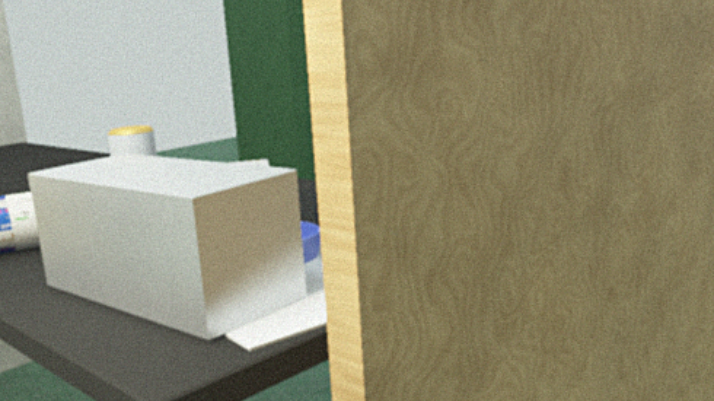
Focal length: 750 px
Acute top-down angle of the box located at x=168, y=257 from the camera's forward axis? Approximately 50 deg
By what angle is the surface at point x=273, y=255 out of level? Approximately 90 deg
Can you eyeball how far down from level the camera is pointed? Approximately 13 deg
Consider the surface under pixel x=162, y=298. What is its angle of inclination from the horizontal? Approximately 90 deg
